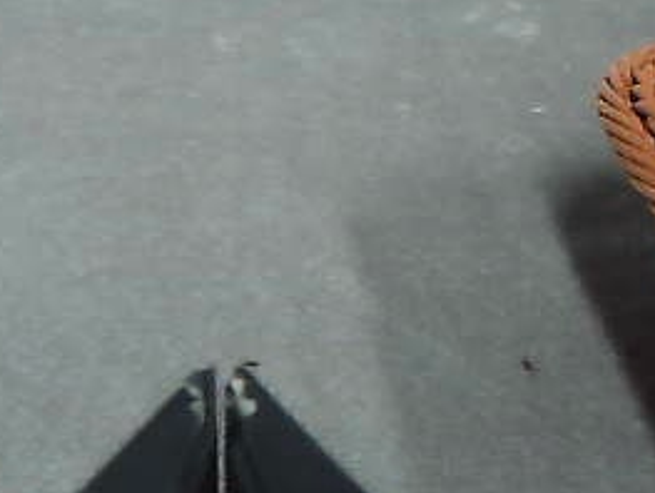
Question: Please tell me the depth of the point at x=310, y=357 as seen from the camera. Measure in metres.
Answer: Approximately 0.309 m.

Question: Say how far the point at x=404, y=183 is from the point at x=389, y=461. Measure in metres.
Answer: That's roughly 0.121 m.

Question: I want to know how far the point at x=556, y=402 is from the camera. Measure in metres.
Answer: About 0.298 m from the camera.

